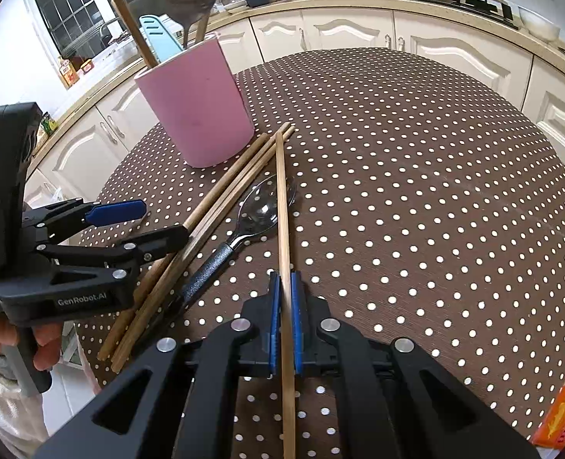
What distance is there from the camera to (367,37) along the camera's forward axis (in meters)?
0.54

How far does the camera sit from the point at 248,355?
70mm

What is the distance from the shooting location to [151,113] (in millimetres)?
904

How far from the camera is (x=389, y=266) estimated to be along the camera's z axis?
4.82 inches

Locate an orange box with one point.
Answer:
(561, 417)

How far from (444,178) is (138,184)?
30.0cm

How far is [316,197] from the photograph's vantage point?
0.16 metres

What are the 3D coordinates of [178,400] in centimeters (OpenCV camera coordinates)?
(-3.2, 5.3, 5.5)

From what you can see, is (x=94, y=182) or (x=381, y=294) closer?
(x=381, y=294)

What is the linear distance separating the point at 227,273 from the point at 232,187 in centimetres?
6.8

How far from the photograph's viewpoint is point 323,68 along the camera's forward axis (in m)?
0.29

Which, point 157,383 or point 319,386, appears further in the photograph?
point 319,386

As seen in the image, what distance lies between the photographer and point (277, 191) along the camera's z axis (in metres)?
0.16

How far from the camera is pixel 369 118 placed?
0.20 m

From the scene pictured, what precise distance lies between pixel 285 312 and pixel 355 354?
5.8 centimetres

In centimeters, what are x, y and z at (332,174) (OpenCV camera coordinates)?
(3.6, -4.0, 16.8)

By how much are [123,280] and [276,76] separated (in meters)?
0.34

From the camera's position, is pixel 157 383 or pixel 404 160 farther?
pixel 404 160
